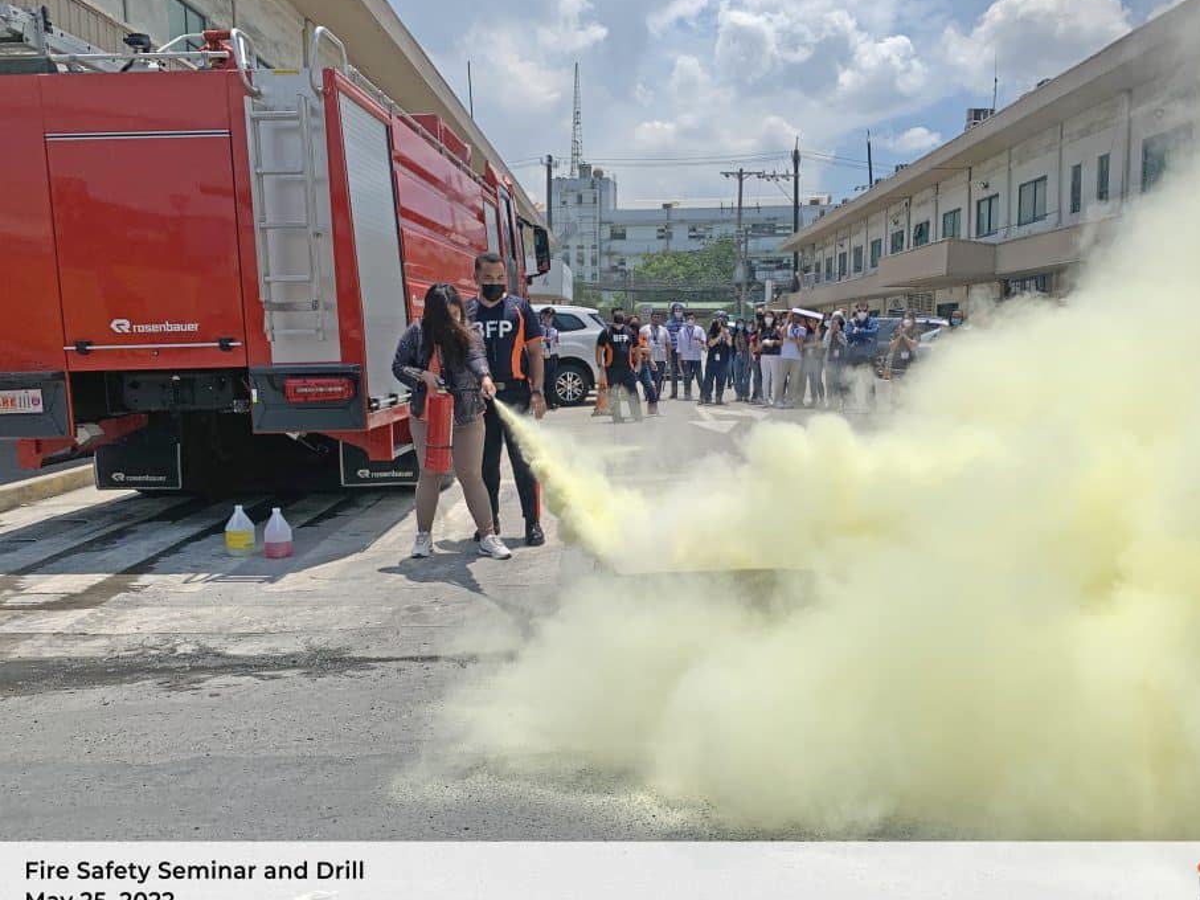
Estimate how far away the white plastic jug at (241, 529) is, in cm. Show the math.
Endpoints: (240, 505), (240, 553)
Real size ~ 31.4 cm
Size in the image = 553 - 505 = 48 px
Focal length ~ 970 px
Distance = focal length * real size / size in the image = 970 * 31.4 / 48 = 634.5 cm
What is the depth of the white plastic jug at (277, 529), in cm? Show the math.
Endpoints: (277, 507), (277, 558)
Real size ~ 32.9 cm
Size in the image = 558 - 507 = 51 px
Distance = focal length * real size / size in the image = 970 * 32.9 / 51 = 625.7 cm
